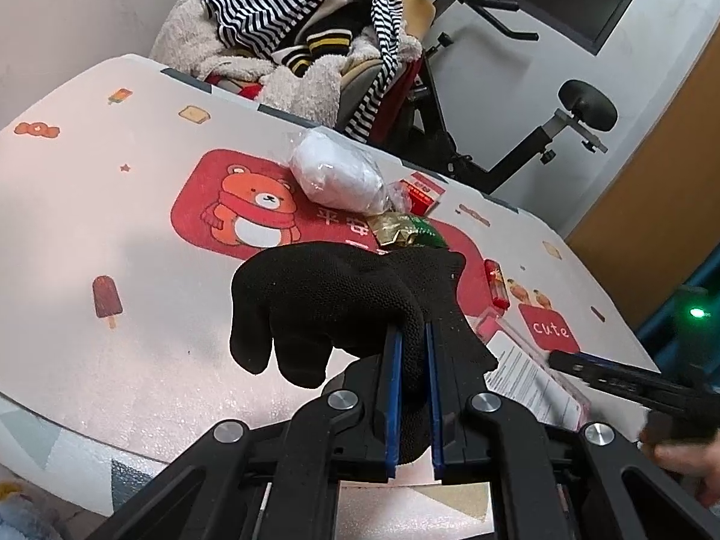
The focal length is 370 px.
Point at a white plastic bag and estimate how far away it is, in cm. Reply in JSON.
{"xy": [332, 168], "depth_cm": 37.3}
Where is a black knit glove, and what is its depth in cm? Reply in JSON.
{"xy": [309, 299], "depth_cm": 11.4}
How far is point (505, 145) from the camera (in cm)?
140.3
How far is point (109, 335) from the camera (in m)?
0.17
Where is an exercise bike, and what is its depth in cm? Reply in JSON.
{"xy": [425, 144], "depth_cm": 119.1}
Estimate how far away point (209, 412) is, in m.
0.18
